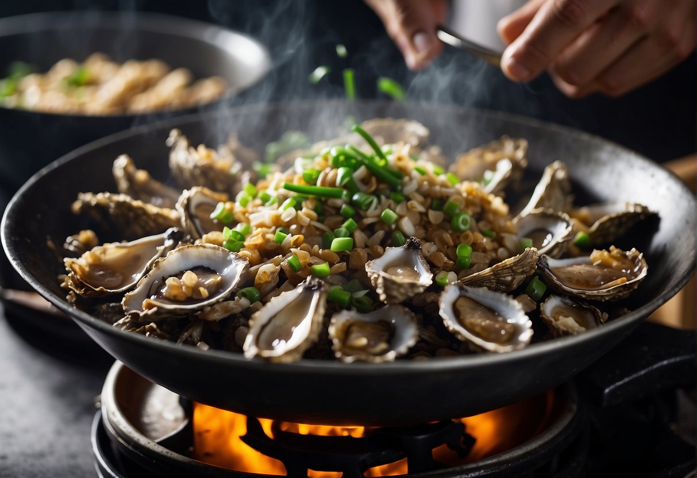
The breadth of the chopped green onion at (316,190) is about 0.6 cm.
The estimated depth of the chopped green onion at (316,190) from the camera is 61.5 cm.
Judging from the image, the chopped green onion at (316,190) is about 4.1 cm long.
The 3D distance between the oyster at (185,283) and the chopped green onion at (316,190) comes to 10.7 cm.
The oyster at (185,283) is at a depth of 55.7 cm.
